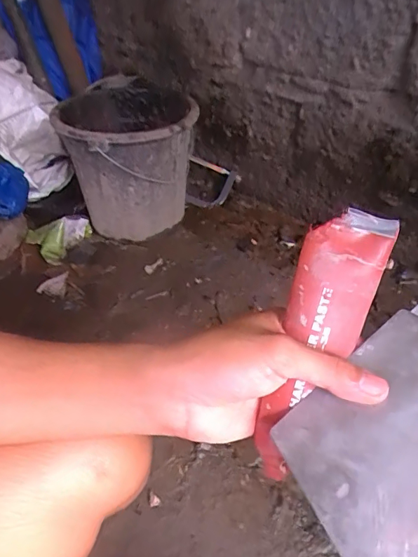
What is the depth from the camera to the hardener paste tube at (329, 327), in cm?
27.6
